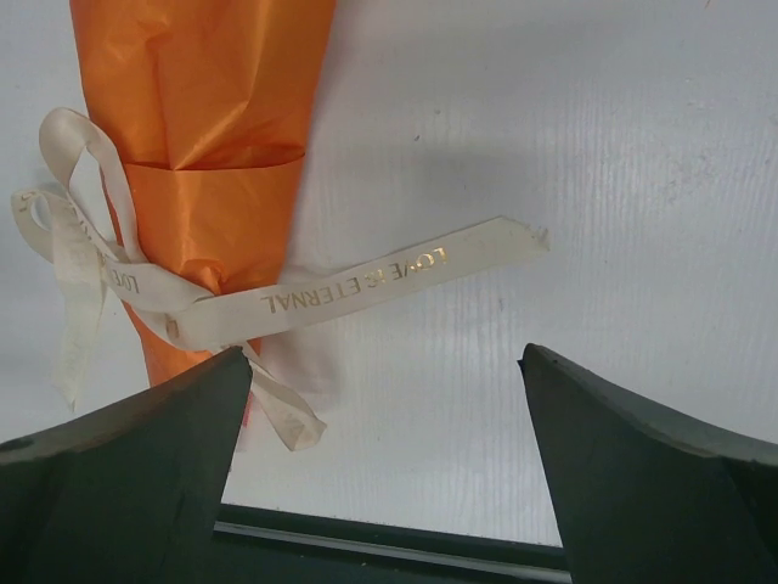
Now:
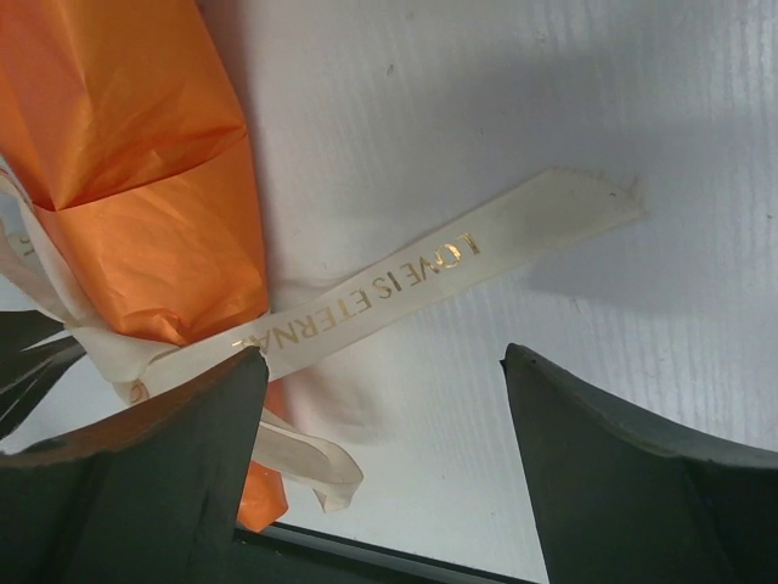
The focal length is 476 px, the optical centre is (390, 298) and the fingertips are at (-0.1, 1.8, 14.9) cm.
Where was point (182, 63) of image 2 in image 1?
[296, 100]
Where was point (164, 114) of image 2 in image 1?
[270, 127]
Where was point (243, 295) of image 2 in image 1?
[266, 267]
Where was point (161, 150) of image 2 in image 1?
[253, 148]
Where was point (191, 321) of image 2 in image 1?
[228, 277]
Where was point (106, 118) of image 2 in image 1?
[244, 119]
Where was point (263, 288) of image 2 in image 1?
[278, 266]
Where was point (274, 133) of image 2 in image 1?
[319, 158]
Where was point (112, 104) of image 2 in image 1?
[253, 112]
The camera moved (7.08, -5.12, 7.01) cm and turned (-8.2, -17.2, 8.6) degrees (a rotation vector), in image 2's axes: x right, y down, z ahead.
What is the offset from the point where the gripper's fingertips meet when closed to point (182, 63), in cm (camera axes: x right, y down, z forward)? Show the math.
In image 1: (296, 100)
Lens distortion: small
Corrected for the turn = (296, 100) rotated by (8.2, 17.2, -8.6) degrees = (403, 27)
Disparity in x = 403 - 182 = 221 px
Pixels from centre = 403 - 390 = 13 px
Depth = (focal length × move right - pixels from centre × move ahead) / disparity = (476 × 7.08 - 13 × 7.01) / 221 = (3370.08 - 91.13) / 221 = 3278.95 / 221 = 14.8 cm
Right of the camera = (x - centre x) × depth / focal length = (182 - 390) × 14.8 / 476 = -6.5 cm
Down from the camera = (y - centre y) × depth / focal length = (63 - 298) × 14.8 / 476 = -7.3 cm
From the fingertips = (right, down, depth) - fingertips = (-6.5, -7.3, 14.8) - (-0.1, 1.8, 14.9) = (-6.4, -9.1, -0.1) cm
Between the fingers? no
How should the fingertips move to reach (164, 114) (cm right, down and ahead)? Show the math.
In image 1: (270, 127)
Lens distortion: small
Corrected for the turn = (270, 127) rotated by (8.2, 17.2, -8.6) degrees = (382, 64)
Disparity in x = 382 - 164 = 218 px
Pixels from centre = 382 - 390 = -8 px
Depth = (focal length × move right - pixels from centre × move ahead) / disparity = (476 × 7.08 - (-8) × 7.01) / 218 = (3370.08 - (-56.08)) / 218 = 3426.16 / 218 = 15.7 cm
Right of the camera = (x - centre x) × depth / focal length = (164 - 390) × 15.7 / 476 = -7.5 cm
Down from the camera = (y - centre y) × depth / focal length = (114 - 298) × 15.7 / 476 = -6.1 cm
From the fingertips = (right, down, depth) - fingertips = (-7.5, -6.1, 15.7) - (-0.1, 1.8, 14.9) = (-7.4, -7.9, 0.8) cm
Between the fingers? no
